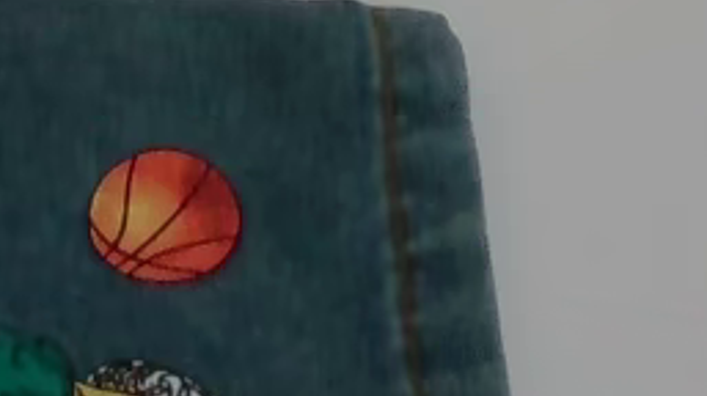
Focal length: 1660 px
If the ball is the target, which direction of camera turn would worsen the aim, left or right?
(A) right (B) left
A
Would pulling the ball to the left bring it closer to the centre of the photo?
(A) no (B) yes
A
